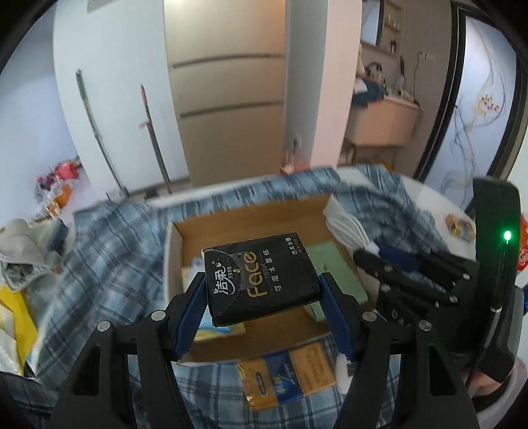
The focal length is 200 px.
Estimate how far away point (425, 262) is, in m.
0.14
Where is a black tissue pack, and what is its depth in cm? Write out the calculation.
Pixel: (261, 276)
Edge pixels: (206, 290), (313, 264)
Span in pixels = sqrt((313 - 206)^2 + (290 - 264)^2) = 110 px
True span ≈ 6.4 cm
Depth = focal length * true span / span in pixels = 200 * 6.4 / 110 = 11.6 cm
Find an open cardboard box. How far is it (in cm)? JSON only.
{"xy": [251, 214], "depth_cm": 28.7}
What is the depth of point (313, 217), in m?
0.32
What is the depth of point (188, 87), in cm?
69.0
